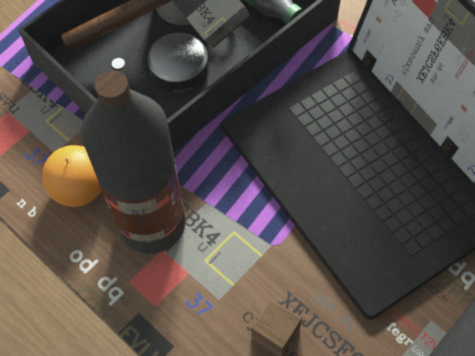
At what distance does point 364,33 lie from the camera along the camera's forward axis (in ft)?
3.24

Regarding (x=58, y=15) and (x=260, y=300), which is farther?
(x=58, y=15)

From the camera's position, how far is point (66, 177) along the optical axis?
0.88 meters

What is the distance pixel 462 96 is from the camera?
881 mm

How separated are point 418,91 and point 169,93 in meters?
0.34

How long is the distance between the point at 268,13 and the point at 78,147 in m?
0.35

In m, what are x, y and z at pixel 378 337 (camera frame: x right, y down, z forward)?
(0.169, 0.191, 0.852)

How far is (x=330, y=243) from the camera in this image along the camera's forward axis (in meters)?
0.90

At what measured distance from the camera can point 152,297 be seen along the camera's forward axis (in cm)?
87.8

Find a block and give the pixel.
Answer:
(276, 328)

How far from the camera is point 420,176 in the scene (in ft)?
3.07

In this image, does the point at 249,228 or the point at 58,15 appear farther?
the point at 58,15

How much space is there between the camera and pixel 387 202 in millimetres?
920

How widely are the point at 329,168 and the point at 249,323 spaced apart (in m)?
0.23

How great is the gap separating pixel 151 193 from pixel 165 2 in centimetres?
33.9

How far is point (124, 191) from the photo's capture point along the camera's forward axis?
0.75 metres

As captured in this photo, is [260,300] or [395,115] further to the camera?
[395,115]

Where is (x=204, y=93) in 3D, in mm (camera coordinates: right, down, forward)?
(-43, -111, 927)

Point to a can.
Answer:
(178,62)
